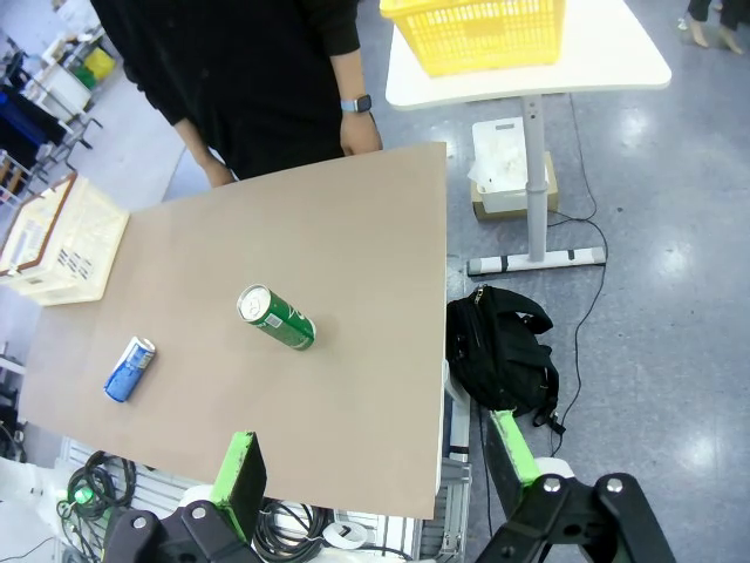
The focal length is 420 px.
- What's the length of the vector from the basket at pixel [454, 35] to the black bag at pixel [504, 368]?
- 0.801 m
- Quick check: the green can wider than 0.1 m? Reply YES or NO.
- NO
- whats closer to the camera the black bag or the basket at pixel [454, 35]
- the basket
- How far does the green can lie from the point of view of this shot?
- 0.530 m
